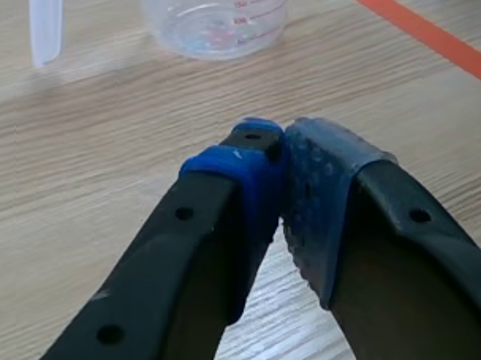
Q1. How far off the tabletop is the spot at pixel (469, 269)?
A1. Around 10.7 centimeters

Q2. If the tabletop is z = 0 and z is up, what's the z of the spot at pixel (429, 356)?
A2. Around 9.4 centimeters

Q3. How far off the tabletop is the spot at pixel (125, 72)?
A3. Around 0.0 centimeters

